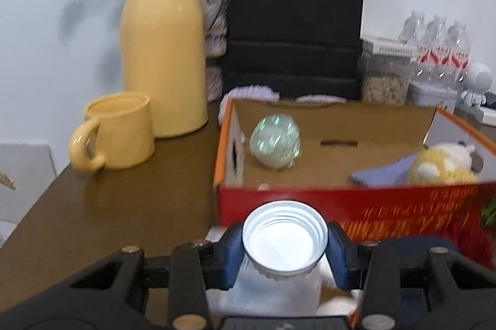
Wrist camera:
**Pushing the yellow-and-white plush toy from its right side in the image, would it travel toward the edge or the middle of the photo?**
The middle

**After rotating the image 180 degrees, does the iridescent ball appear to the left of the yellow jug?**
Yes

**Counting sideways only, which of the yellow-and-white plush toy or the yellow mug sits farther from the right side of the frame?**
The yellow mug

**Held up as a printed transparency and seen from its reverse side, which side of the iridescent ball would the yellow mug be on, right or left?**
Right

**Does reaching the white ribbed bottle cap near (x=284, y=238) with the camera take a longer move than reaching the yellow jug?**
No

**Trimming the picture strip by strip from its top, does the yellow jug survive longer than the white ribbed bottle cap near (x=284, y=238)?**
No

